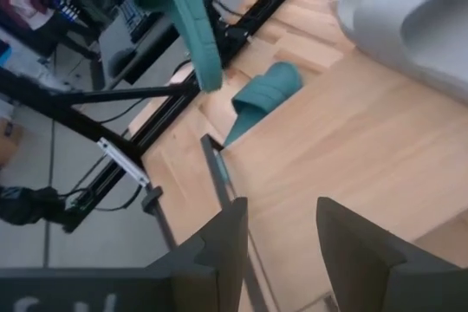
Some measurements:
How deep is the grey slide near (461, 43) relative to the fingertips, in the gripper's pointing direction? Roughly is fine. 13 centimetres.
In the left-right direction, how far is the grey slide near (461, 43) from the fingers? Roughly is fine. 14 centimetres right.
